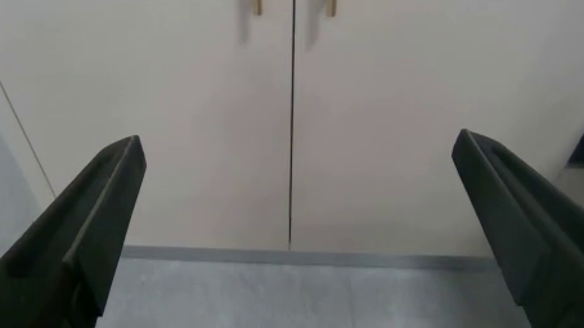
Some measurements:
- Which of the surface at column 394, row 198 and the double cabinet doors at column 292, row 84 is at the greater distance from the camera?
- The surface at column 394, row 198.
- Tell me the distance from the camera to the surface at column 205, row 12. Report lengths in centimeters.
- Roughly 47.8 centimetres.
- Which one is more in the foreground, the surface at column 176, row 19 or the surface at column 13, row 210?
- The surface at column 176, row 19.
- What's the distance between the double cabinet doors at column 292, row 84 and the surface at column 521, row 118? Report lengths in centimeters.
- Roughly 31.4 centimetres.
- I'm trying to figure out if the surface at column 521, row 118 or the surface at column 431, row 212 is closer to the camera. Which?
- The surface at column 521, row 118.
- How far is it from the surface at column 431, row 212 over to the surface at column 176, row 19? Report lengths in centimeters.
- Roughly 49.0 centimetres.
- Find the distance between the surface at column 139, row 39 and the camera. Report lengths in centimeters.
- Roughly 49.7 centimetres.
